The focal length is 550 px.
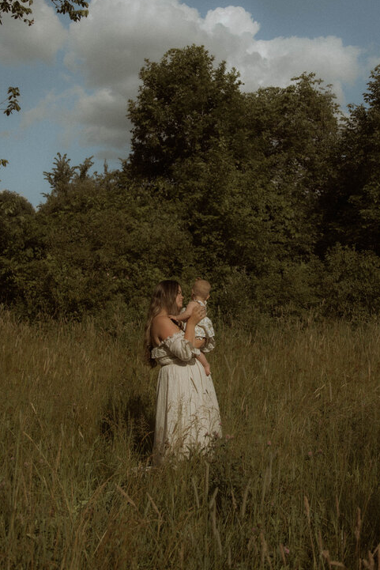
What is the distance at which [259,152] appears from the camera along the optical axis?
90.0ft

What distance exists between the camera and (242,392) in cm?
586

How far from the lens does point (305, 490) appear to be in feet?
10.9

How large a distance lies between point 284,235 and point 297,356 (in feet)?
46.3

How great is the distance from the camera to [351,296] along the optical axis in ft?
54.8

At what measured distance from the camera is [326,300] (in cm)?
1648

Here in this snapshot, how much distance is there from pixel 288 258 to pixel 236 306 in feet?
25.3

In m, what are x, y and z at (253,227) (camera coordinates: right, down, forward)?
(2.04, -1.89, 17.64)

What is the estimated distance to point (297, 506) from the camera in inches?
123

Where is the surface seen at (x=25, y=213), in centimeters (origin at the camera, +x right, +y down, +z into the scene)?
(-331, -146, 1095)

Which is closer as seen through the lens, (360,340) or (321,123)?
(360,340)

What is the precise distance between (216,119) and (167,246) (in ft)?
42.0

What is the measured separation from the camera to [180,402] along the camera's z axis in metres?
4.30

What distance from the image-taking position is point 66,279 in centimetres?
1300

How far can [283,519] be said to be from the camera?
3.05m

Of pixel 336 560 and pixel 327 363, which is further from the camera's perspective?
pixel 327 363

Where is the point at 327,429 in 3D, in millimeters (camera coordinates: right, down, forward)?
(1105, 1143, 4597)

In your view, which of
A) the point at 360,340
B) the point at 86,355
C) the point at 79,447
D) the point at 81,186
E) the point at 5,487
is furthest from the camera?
the point at 81,186

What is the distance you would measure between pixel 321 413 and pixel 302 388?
3.01 feet

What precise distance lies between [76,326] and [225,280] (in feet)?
21.2

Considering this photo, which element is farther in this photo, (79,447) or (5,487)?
(79,447)

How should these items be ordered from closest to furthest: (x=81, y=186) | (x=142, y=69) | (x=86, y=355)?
(x=86, y=355), (x=81, y=186), (x=142, y=69)

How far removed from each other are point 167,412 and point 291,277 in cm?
1269
